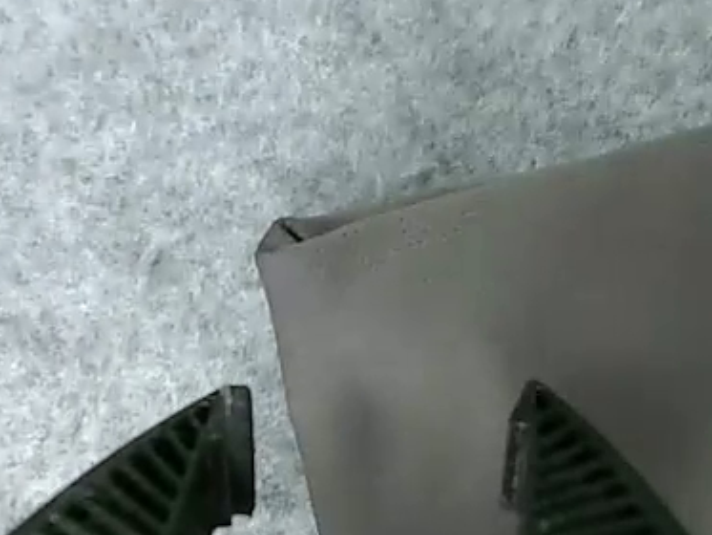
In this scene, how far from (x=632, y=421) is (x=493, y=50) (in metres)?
0.071

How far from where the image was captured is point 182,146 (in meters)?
0.167

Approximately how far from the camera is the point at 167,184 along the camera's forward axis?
170 mm

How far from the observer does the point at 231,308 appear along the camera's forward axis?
0.582ft

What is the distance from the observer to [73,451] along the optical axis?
181 mm

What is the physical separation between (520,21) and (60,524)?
0.378ft

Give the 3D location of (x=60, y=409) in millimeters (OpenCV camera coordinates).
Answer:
(-62, 30, 178)

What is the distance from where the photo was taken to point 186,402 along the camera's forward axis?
183 millimetres

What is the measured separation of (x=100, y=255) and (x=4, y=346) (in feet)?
0.091

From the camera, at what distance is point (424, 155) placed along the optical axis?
16.5cm

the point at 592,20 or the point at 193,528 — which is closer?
the point at 193,528

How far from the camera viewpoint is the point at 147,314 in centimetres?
17.7

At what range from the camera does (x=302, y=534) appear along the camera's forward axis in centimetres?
18.7

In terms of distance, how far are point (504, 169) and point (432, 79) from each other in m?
0.022

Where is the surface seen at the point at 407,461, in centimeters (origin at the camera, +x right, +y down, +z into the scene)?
(0.9, 3.5, 15.9)

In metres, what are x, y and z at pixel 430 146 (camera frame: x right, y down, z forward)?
(0.014, -0.023, 0.164)

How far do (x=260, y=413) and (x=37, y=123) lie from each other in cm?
7.5

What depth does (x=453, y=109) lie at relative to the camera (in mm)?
163

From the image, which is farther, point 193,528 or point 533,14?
point 533,14
